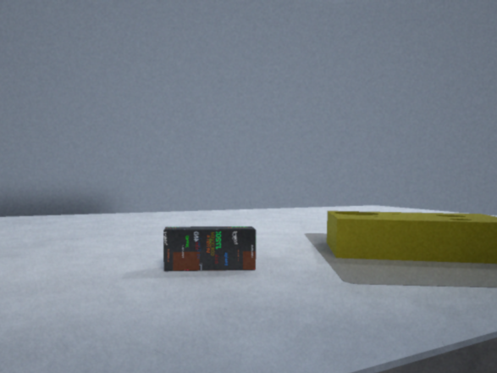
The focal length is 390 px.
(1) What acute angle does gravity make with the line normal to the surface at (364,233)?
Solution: 90°.
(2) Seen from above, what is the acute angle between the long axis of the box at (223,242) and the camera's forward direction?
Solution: 82°.
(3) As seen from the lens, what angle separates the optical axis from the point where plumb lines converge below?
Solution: 89°.
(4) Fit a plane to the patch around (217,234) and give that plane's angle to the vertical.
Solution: 2°.
